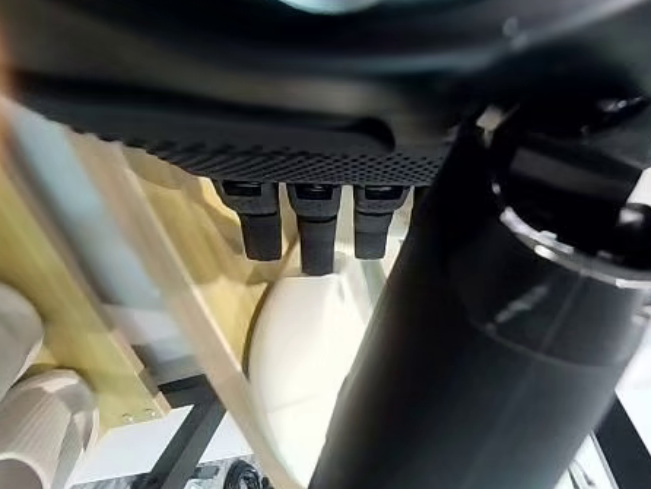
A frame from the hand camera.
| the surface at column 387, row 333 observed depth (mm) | 66 |
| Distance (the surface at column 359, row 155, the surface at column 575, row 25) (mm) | 33 |
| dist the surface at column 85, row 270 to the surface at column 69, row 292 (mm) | 33 |
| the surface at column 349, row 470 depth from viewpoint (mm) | 71 |
